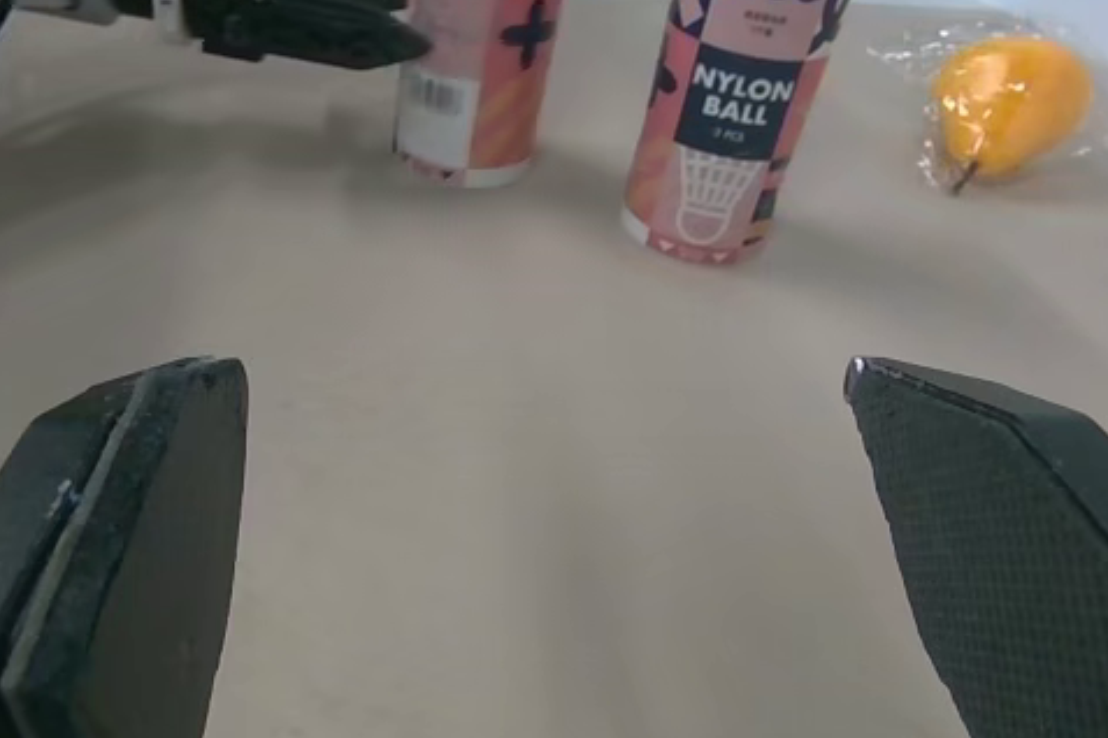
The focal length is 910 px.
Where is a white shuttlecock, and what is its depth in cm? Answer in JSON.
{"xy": [714, 184], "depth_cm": 36.1}
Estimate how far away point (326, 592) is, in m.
0.233
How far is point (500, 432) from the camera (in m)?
0.287
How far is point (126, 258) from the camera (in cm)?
33.6
